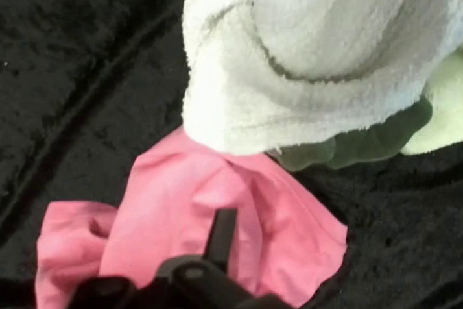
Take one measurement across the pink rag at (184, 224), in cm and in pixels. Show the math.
Physical size: about 20.0 cm
Edge pixels: (38, 245), (322, 206)
Size in the image = sqrt((322 - 38)^2 + (245 - 206)^2) = 287 px
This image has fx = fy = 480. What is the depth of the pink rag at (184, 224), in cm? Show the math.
Distance from the camera = focal length * physical size / size in the image = 480 * 20.0 / 287 = 33.4 cm
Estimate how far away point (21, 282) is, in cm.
38.2
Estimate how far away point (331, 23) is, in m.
0.184
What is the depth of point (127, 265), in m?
0.301
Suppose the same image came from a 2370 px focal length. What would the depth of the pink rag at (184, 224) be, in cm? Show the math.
Distance from the camera = focal length * physical size / size in the image = 2370 * 20.0 / 287 = 165.2 cm
